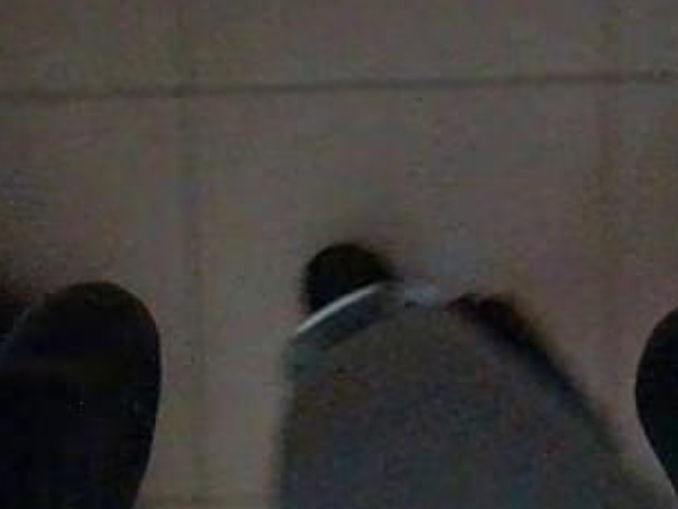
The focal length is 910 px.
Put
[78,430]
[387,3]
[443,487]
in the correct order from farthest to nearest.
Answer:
1. [387,3]
2. [443,487]
3. [78,430]

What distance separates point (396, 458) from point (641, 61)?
1.714ft

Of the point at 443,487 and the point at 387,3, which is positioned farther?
the point at 387,3

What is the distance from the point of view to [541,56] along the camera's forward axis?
61.0 centimetres

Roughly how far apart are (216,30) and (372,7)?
107 mm

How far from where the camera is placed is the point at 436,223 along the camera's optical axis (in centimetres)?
62.3

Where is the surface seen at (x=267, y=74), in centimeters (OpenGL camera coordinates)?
(-4.9, 12.4, -61.9)

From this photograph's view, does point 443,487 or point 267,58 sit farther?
point 267,58

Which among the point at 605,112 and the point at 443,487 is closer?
the point at 443,487

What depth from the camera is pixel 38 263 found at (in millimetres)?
642

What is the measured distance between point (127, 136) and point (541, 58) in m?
0.290

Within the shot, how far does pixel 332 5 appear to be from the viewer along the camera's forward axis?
61.1cm

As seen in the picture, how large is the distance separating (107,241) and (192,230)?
2.43 inches

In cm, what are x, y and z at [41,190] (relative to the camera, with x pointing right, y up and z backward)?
(-21.2, 4.6, -63.9)

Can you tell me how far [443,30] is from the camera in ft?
2.000

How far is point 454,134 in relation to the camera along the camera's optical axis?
2.028 feet

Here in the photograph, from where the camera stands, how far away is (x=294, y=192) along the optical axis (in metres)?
0.627

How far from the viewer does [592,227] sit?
616 millimetres

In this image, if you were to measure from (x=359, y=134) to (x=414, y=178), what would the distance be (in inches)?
1.94

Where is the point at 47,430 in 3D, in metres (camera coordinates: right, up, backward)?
(-0.023, -0.014, -0.071)

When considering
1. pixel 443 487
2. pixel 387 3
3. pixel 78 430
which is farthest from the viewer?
pixel 387 3

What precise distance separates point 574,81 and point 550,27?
0.040 metres

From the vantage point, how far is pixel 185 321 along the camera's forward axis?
2.097 feet
